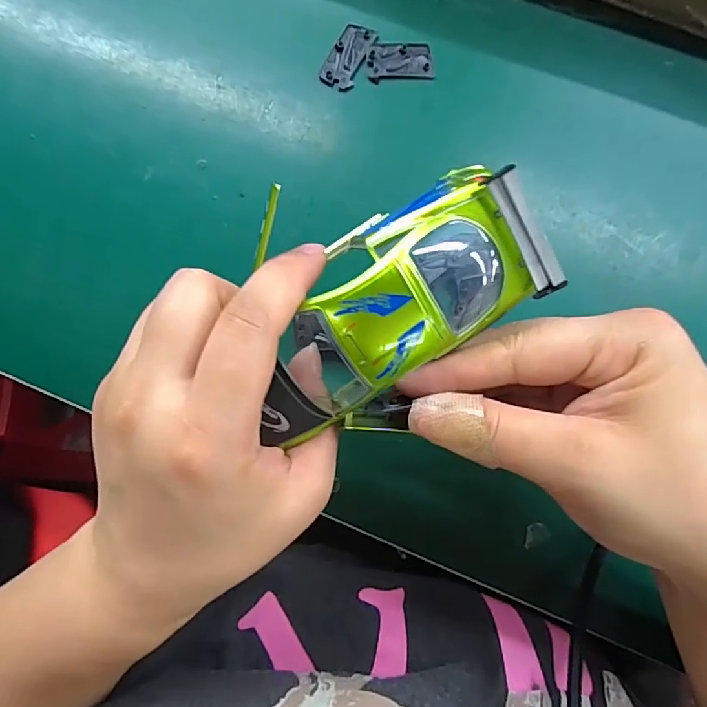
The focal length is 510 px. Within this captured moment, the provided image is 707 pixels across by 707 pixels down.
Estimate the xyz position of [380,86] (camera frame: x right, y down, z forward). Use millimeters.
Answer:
(14, -137, 262)

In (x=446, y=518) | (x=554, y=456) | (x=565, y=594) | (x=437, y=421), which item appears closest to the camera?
(x=554, y=456)

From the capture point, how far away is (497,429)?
0.164 meters

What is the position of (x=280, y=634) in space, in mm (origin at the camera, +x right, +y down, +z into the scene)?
(-36, 141, 256)

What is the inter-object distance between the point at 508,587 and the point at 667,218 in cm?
19.6

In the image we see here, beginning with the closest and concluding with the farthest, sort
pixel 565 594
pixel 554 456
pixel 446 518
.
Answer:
pixel 554 456 → pixel 565 594 → pixel 446 518

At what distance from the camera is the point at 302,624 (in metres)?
0.255

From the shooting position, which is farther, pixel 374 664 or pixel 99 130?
pixel 99 130

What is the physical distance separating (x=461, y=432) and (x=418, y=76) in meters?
0.191

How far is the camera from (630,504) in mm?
145

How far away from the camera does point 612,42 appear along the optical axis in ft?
0.815

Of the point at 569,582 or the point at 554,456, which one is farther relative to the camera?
the point at 569,582

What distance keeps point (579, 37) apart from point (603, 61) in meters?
0.017

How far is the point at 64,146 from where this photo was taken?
27.3cm

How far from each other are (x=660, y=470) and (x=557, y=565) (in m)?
0.119

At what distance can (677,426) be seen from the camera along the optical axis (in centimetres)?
14.5

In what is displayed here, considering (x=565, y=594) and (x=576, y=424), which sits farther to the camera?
(x=565, y=594)

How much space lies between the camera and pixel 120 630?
0.584 ft

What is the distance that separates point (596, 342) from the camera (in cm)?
15.8

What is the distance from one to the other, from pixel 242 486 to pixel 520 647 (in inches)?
6.55

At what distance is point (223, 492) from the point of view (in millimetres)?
153

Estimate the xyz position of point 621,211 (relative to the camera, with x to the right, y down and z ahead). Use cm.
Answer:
(13.2, -7.0, 25.1)

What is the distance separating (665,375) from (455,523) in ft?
0.470
